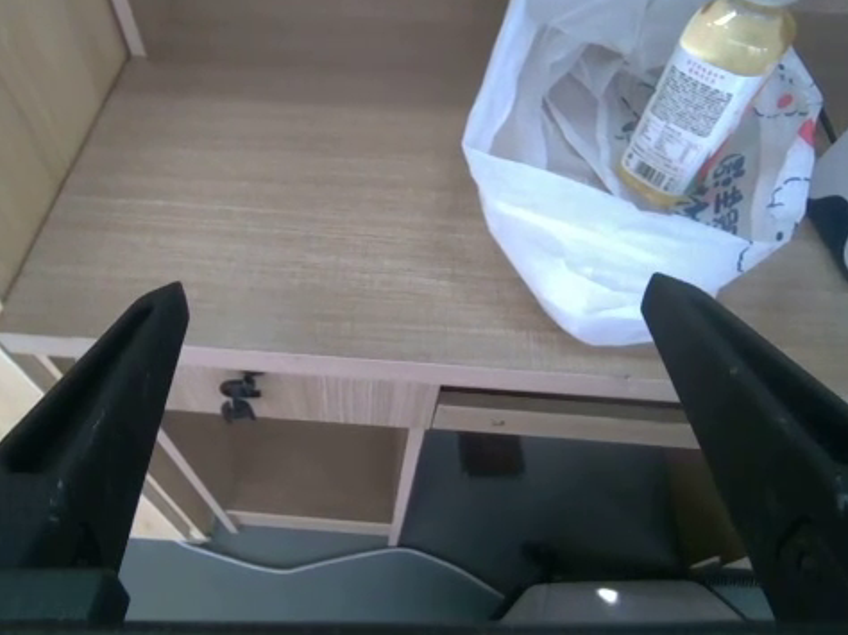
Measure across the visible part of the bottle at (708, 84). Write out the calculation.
Physical span ≈ 5.8 cm
Edges: (671, 59), (745, 109)
Apparent span = sqrt((745 - 671)^2 + (109 - 59)^2) = 89 px
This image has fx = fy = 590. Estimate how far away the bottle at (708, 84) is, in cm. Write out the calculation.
Distance from the camera = focal length * physical span / apparent span = 590 * 5.8 / 89 = 38.4 cm
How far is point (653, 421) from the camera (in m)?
0.458
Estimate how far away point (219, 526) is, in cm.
99.9
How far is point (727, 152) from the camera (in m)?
0.465
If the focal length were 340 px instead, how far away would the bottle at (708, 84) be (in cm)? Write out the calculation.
Distance from the camera = focal length * physical span / apparent span = 340 * 5.8 / 89 = 22.2 cm
